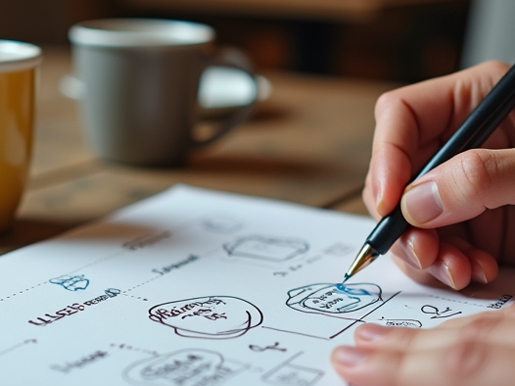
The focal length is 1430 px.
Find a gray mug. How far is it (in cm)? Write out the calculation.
Location: (148, 87)
Edge pixels: (75, 70), (250, 112)
Apparent size = √((250 - 75)² + (112 - 70)²) = 180 px
Physical size ≈ 11.0 cm
Depth = focal length · physical size / apparent size = 1430 · 11.0 / 180 = 87.4 cm
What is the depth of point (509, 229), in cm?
70.5
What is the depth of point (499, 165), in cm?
64.3
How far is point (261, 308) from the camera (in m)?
0.635
